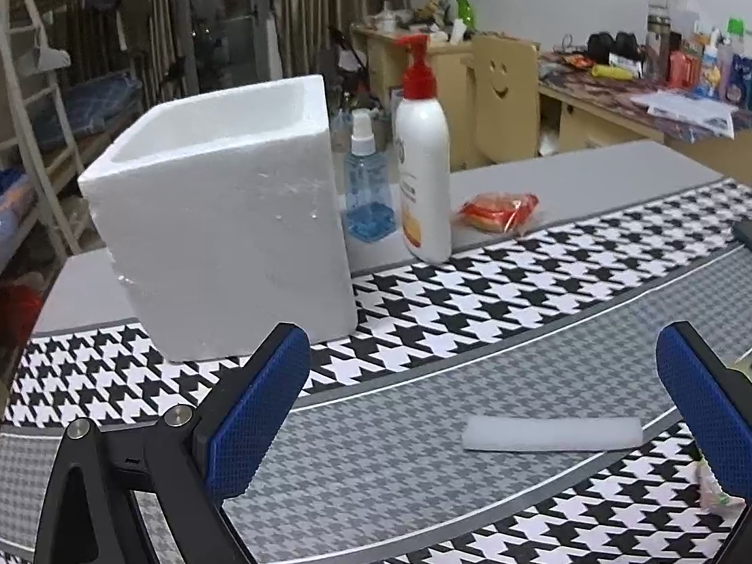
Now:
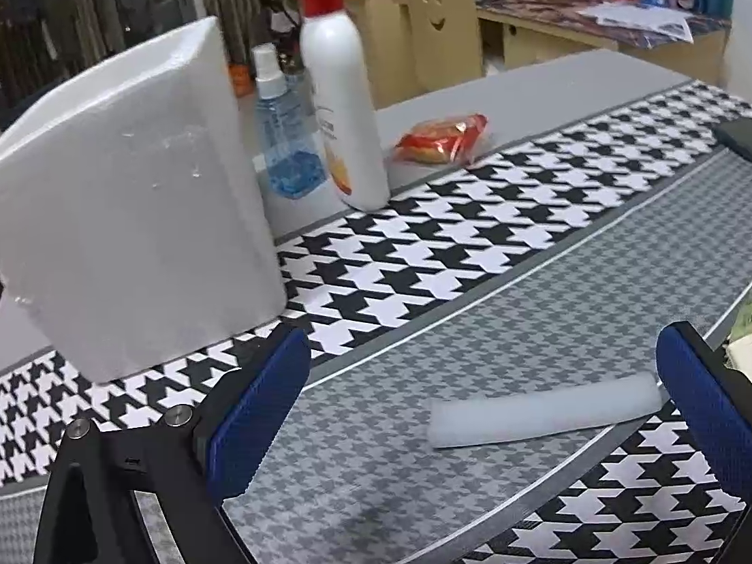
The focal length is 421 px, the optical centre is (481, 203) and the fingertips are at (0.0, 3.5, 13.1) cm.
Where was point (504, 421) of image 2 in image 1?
[520, 436]
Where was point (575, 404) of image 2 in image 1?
[577, 432]
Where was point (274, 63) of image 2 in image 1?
[367, 126]
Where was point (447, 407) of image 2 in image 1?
[478, 421]
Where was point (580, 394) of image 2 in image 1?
[581, 425]
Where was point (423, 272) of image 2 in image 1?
[472, 318]
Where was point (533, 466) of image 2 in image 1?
[537, 473]
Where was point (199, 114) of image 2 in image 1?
[324, 171]
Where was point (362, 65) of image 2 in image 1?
[448, 145]
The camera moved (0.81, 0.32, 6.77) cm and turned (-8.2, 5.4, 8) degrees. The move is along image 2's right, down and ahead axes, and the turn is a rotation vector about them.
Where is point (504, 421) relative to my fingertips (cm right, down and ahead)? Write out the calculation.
Match in image 1: (520, 436)
Lens distortion: too large to triangulate
Estimated depth ~ 16.9 cm
Right of the camera ~ 1.0 cm
Down from the camera ~ 9.7 cm
From the fingertips = (right, down, depth) - fingertips = (1.0, 9.7, 16.9) - (0.0, 3.5, 13.1) = (1.0, 6.2, 3.8) cm
Between the fingers? no
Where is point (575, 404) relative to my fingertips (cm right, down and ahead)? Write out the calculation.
Match in image 1: (577, 432)
Lens distortion: too large to triangulate
Estimated depth ~ 17.2 cm
Right of the camera ~ 4.3 cm
Down from the camera ~ 9.1 cm
From the fingertips = (right, down, depth) - fingertips = (4.3, 9.1, 17.2) - (0.0, 3.5, 13.1) = (4.3, 5.6, 4.1) cm
Between the fingers? no
